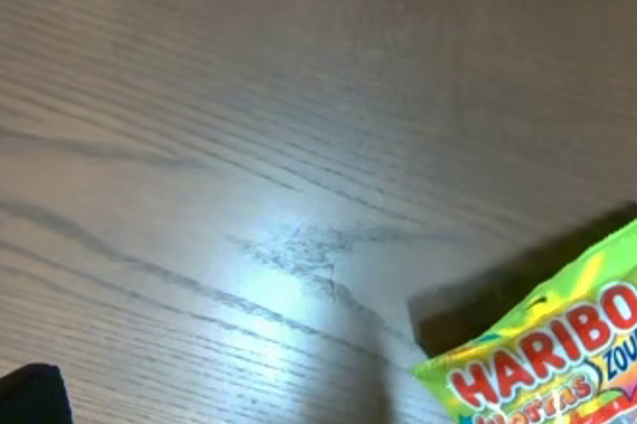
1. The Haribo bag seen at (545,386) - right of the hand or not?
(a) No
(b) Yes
b
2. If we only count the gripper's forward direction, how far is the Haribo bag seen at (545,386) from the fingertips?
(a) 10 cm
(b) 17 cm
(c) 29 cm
b
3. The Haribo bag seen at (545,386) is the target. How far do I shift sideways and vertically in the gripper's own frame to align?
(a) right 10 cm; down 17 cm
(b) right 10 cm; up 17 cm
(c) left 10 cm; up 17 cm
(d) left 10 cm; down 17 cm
a
